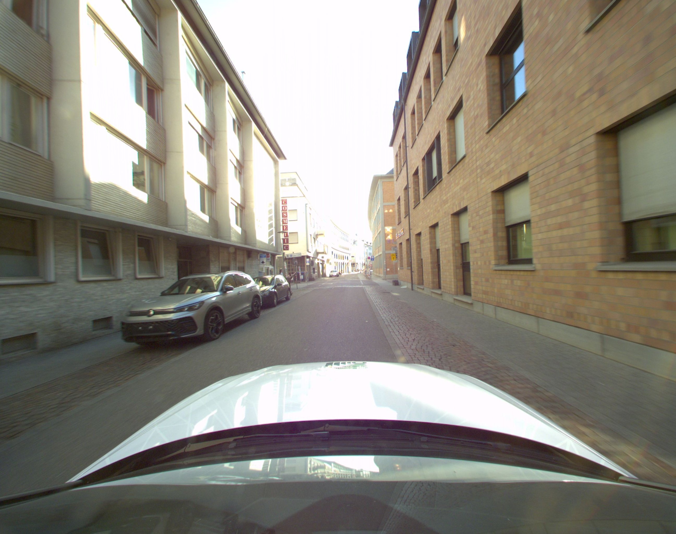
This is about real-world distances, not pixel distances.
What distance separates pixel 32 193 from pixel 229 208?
26.3ft

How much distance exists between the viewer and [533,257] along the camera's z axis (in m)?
5.37

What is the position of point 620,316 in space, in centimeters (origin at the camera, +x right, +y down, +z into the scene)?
(408, 73, 372)

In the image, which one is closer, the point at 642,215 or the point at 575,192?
the point at 642,215

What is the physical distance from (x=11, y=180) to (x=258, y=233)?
43.5 ft

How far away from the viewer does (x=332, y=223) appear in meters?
75.1

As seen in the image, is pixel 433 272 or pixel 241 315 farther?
pixel 433 272

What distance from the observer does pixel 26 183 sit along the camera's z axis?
5.32 m

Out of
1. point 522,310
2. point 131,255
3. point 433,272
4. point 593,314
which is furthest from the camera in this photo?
point 433,272

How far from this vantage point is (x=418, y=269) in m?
16.0

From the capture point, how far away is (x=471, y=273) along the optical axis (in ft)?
27.5

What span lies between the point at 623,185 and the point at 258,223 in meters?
17.9

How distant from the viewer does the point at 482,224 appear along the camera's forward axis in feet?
24.9

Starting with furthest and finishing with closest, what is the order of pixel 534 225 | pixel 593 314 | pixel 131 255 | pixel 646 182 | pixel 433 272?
pixel 433 272, pixel 131 255, pixel 534 225, pixel 593 314, pixel 646 182

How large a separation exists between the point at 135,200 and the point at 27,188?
2.61 meters

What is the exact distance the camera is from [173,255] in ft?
33.0

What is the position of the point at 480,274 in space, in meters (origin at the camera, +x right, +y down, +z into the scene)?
(4.26, 0.28, 7.84)

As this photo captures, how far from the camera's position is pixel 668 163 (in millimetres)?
3322

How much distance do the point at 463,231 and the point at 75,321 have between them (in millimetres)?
11973

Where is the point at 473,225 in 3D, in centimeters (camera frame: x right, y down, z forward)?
(421, -127, 813)

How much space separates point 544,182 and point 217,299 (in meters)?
7.65

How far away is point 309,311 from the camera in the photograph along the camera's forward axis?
30.4 ft

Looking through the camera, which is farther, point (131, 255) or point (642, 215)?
point (131, 255)
